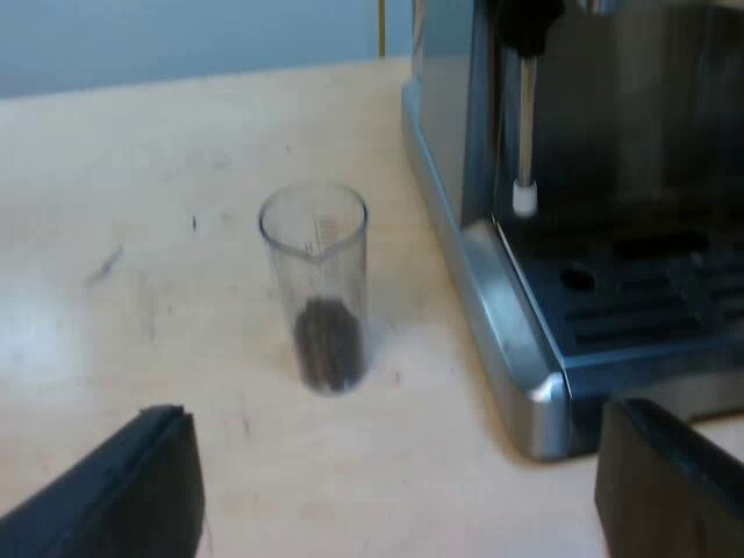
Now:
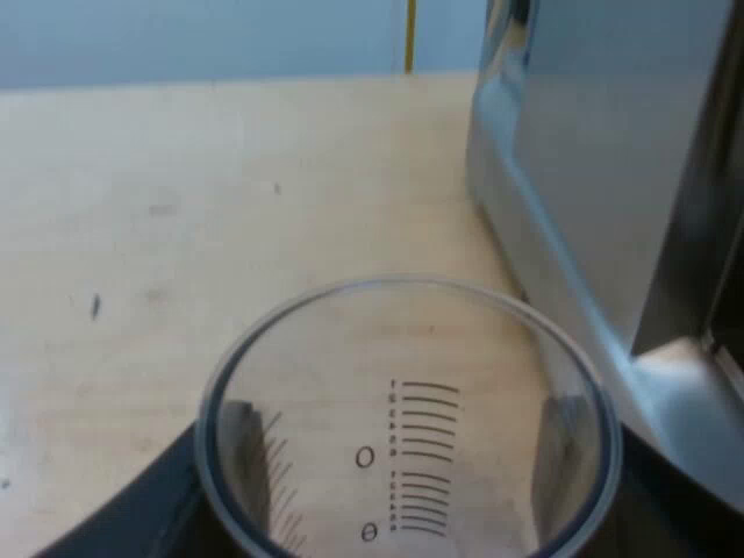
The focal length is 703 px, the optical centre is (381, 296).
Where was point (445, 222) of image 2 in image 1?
[390, 165]
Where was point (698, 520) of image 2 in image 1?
on the gripper
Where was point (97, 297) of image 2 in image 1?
[194, 217]
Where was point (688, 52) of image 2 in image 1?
[462, 98]
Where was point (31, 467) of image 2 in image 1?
[181, 300]
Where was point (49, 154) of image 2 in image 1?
[142, 132]
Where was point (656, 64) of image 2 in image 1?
[455, 99]
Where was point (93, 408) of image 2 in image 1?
[205, 273]
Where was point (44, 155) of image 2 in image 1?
[139, 132]
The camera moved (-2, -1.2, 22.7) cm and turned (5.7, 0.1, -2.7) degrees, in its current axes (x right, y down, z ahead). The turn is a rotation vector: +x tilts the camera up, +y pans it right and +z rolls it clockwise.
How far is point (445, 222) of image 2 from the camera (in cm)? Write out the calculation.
Same point in image 1: (390, 165)
Lens distortion: small
With the camera's turn undone = (390, 165) rotated by (-5.7, -0.1, 2.7) degrees = (393, 237)
Parallax in x = 393 - 445 = -52 px
Pixels from centre = 393 - 381 = 12 px
Depth = (focal length * move right - pixels from centre * move ahead) / parallax = (703 * (-2) - 12 * 22.7) / (-52) = (-1406 - 272.4) / (-52) = -1678.4 / (-52) = 32.3 cm
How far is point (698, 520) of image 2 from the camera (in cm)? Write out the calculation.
Same point in image 1: it moves with the camera, so can't triangulate
Depth by eye ~ 7.9 cm
